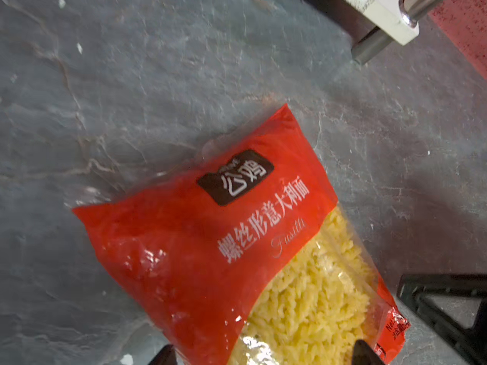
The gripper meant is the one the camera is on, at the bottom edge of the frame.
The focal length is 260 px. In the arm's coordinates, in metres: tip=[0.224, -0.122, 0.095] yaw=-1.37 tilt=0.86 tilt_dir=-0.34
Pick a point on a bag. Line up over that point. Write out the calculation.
Bag: at (233, 247)
Where the gripper would land: (217, 336)
Gap right in the picture ≈ 0.006 m
Gap up in the picture ≈ 0.042 m
Picture right, in the arm's axes = (cos(yaw), sin(yaw)) = (cos(-1.37), sin(-1.37)) = (0.199, -0.980)
Picture up, in the arm's axes = (-sin(yaw), cos(yaw)) = (0.980, 0.199)
Move = gap right × picture right + gap up × picture up = 0.006 × (0.199, -0.980) + 0.042 × (0.980, 0.199) = (0.042, 0.002) m
Goal = tip + move = (0.224, -0.122) + (0.042, 0.002) = (0.266, -0.120) m
Length of the move = √(0.042² + 0.002²) = 0.042 m
Lined up already (within 0.02 m)? 0.042 ≥ 0.02, so no
